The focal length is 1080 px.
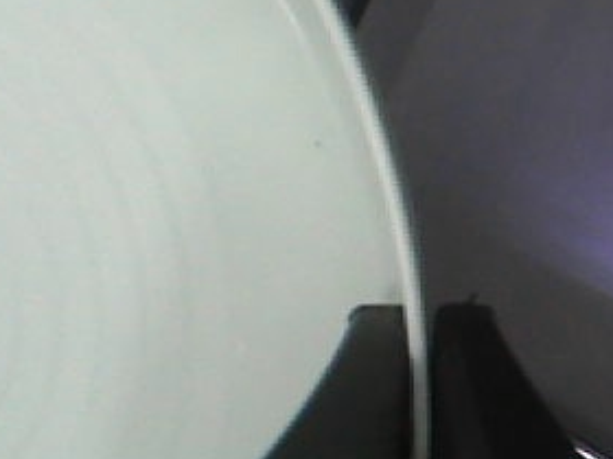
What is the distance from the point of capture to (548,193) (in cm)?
113.7

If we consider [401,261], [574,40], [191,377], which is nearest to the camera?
[401,261]

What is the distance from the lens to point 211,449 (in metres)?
0.148

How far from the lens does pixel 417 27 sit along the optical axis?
4.123 feet

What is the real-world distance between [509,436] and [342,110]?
5.8 centimetres

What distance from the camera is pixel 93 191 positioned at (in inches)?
6.05

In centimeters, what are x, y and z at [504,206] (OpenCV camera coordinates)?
(21.4, -2.4, 116.2)

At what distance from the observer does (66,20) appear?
0.503 feet

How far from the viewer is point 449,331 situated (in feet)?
0.353

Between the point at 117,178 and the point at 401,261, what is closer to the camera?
the point at 401,261

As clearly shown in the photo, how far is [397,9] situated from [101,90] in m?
1.158

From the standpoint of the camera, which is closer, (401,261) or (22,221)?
(401,261)

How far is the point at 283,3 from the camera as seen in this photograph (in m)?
0.139

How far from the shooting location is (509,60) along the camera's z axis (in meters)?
1.188

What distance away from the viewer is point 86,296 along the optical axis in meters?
0.156

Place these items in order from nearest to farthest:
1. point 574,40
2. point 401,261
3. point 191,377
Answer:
point 401,261
point 191,377
point 574,40

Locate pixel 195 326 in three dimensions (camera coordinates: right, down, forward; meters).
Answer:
(-0.014, 0.013, 0.149)

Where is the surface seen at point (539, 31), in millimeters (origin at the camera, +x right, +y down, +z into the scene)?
(259, -220, 1173)

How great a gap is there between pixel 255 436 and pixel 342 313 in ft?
0.067

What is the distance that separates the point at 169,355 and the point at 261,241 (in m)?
0.021

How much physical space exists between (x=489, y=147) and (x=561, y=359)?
0.243 metres

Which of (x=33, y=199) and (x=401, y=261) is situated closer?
(x=401, y=261)

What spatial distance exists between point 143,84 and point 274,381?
0.043 metres
